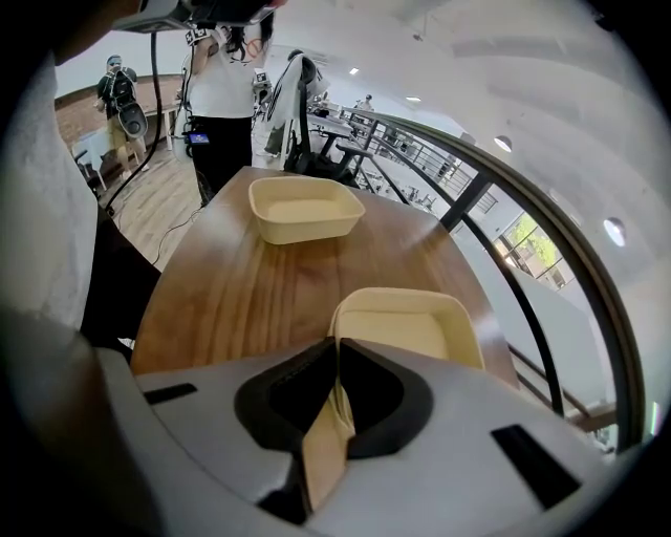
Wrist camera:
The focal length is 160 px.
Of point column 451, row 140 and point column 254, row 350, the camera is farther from point column 451, row 140.
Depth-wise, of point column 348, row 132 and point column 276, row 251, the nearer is point column 276, row 251.
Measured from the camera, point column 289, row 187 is 25 centimeters away.
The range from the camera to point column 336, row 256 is 23 centimeters.
